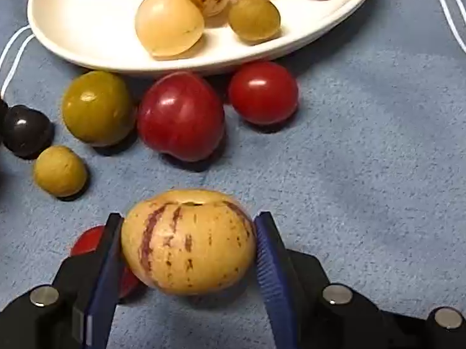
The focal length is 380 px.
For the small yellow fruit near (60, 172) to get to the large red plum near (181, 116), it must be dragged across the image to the right.
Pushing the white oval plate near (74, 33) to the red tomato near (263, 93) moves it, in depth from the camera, closer
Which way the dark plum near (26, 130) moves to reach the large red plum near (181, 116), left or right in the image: right.
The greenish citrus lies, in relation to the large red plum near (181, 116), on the left side of it in the image.
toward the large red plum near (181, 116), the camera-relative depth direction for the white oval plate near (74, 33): closer
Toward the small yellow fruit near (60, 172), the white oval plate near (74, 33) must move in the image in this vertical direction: down.
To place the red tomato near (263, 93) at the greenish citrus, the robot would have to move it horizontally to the left in the image.
